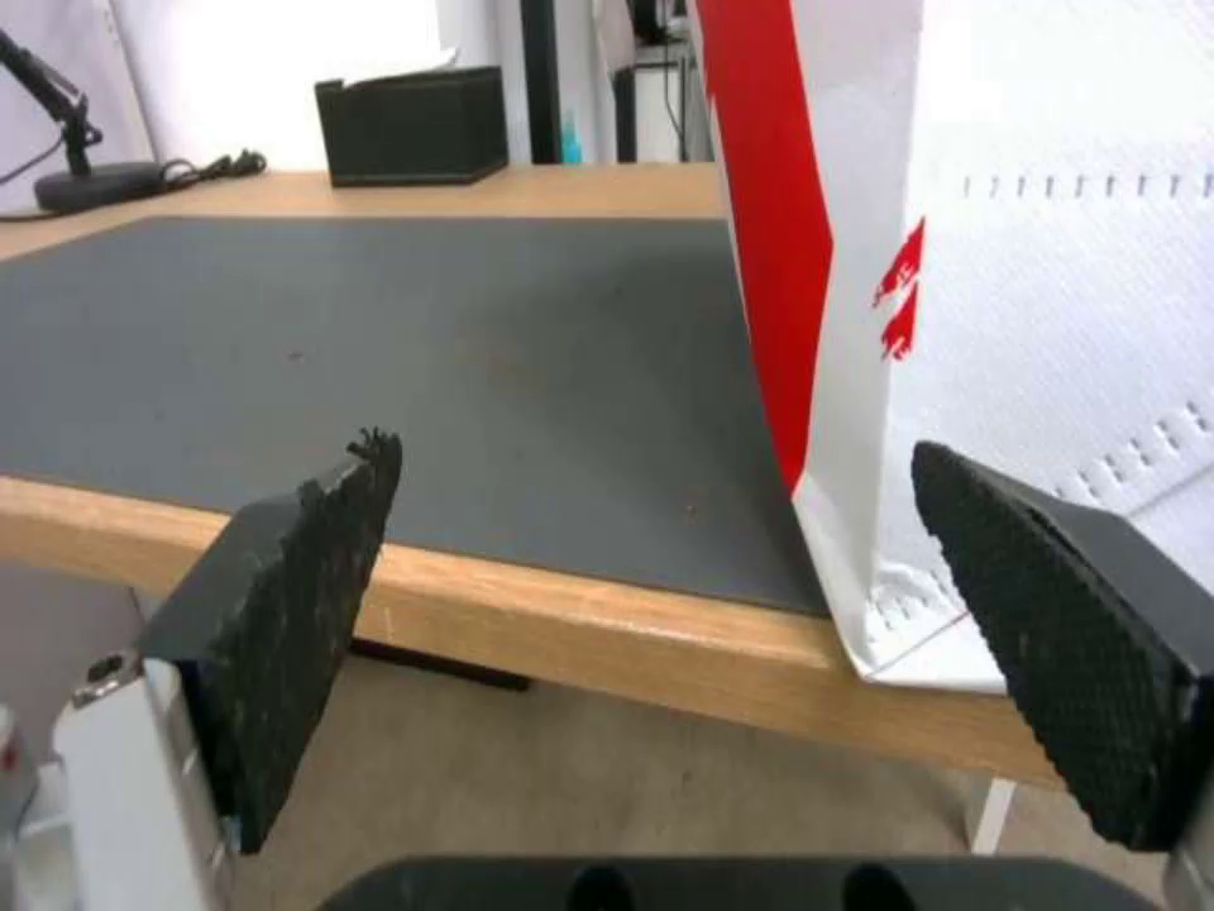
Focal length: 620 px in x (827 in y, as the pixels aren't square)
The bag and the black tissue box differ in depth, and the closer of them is the bag.
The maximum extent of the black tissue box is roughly 22.9 cm.
